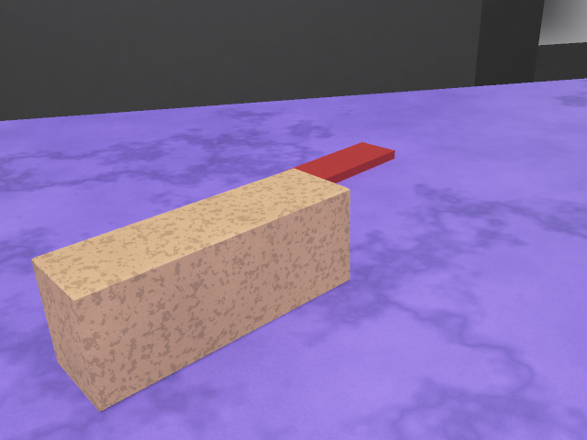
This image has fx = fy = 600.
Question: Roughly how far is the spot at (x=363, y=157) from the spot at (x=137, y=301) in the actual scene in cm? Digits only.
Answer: 21

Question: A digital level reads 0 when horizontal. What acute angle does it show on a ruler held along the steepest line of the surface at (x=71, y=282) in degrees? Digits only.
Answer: 0

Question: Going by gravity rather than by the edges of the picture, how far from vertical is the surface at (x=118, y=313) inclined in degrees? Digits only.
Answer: 0

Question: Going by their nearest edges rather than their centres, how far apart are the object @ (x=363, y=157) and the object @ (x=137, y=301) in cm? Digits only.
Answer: 7

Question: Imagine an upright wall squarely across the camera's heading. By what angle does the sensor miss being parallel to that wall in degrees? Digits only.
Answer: 25

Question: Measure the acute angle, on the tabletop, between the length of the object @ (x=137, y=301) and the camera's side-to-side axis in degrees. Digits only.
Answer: 41

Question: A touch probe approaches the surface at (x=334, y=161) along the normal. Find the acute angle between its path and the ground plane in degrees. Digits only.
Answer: 90

